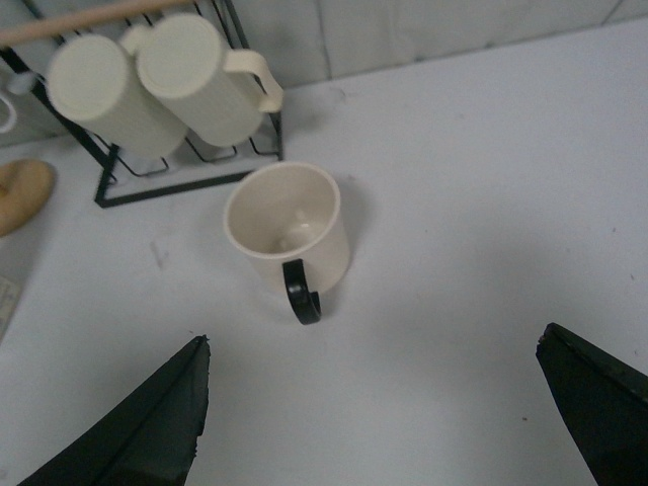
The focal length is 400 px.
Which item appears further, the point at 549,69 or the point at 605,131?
the point at 549,69

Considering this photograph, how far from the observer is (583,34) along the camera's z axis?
0.490 m

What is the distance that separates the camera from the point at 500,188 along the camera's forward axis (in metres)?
0.392

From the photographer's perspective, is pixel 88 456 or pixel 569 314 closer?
pixel 88 456

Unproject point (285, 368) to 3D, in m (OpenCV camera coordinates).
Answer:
(-0.033, 0.100, 0.335)

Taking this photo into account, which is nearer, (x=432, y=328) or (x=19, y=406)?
(x=432, y=328)

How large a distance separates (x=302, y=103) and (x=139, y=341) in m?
0.338

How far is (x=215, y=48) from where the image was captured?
1.037ft

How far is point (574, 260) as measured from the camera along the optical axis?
34.0 centimetres

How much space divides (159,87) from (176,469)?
12.31 inches

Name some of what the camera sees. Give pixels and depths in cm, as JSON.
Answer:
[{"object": "cup", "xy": [288, 222], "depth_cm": 40.5}]

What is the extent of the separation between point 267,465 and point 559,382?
0.264 meters

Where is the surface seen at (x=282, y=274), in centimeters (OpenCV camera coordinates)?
(-3.3, 2.1, 31.9)

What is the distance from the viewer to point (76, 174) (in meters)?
0.523

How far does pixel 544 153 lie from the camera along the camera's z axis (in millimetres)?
406

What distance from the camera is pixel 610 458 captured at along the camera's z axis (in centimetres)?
7.8

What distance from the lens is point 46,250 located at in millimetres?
458

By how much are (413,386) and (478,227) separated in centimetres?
16.0
